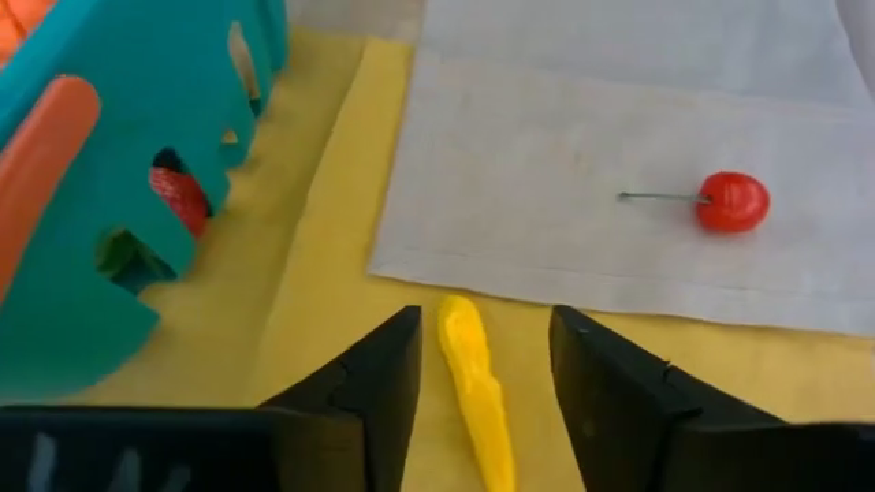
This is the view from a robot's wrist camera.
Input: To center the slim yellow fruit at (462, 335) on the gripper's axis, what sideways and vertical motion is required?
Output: 0.1 inches to the left, 0.9 inches down.
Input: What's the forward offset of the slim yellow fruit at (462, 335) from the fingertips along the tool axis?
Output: 1.4 inches.
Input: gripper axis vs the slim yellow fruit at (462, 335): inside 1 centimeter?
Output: No.
